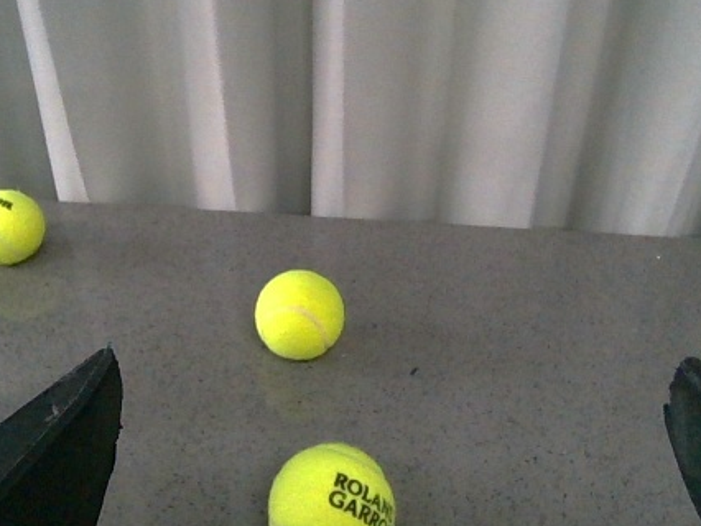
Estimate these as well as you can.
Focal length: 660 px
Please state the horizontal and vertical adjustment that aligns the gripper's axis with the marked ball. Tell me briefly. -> 0.3 inches to the left and 8.6 inches down.
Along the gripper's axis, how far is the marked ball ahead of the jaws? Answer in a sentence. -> That'd be 5.3 inches.
